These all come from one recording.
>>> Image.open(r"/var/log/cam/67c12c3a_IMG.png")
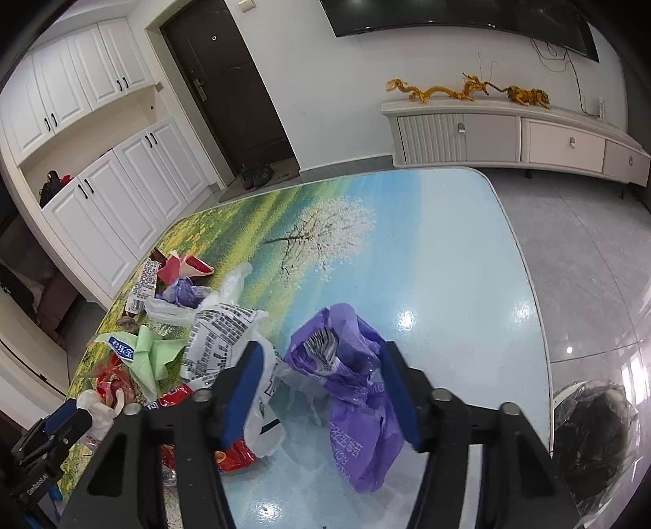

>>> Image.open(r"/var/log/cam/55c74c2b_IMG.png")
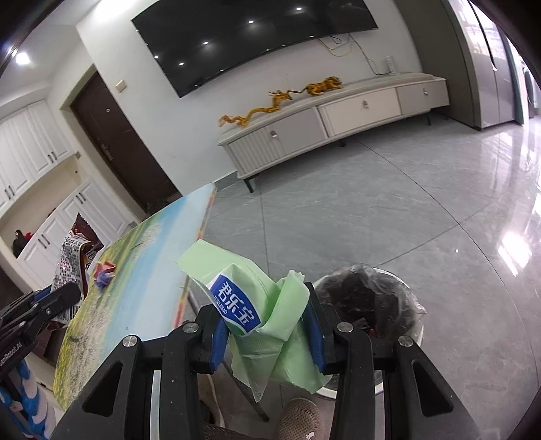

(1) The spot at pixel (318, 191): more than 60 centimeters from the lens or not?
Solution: Yes
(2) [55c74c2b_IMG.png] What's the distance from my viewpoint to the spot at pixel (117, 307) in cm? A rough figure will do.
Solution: 30
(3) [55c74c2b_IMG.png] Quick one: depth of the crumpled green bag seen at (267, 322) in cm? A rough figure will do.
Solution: 8
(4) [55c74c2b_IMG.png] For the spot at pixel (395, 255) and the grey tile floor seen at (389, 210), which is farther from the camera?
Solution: grey tile floor seen at (389, 210)
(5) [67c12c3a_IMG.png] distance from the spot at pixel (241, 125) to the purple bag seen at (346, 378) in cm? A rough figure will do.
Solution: 236
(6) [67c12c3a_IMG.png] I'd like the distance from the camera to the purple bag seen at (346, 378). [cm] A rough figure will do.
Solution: 11
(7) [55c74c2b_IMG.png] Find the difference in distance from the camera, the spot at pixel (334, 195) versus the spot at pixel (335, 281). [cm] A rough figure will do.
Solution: 62
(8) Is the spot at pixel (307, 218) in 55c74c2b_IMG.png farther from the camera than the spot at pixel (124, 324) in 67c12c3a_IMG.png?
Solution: Yes
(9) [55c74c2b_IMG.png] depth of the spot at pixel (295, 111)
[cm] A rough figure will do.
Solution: 105
